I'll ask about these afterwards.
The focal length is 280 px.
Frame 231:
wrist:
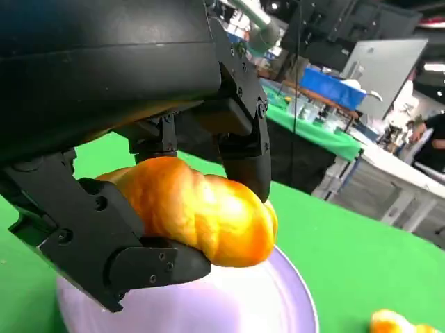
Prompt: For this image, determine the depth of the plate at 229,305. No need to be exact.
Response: 22 cm

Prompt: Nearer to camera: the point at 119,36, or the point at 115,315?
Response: The point at 119,36

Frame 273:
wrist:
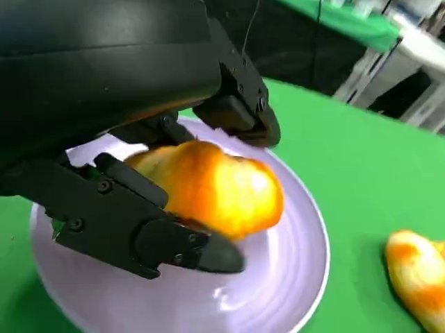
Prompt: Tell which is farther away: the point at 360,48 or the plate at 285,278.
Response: The point at 360,48

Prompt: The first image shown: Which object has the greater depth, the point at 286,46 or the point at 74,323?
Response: The point at 286,46

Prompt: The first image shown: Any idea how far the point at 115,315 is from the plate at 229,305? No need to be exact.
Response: 9 cm

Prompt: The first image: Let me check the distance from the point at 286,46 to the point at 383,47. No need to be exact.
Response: 116 cm

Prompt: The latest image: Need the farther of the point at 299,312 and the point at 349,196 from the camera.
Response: The point at 349,196

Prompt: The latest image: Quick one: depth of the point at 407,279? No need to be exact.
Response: 21 cm

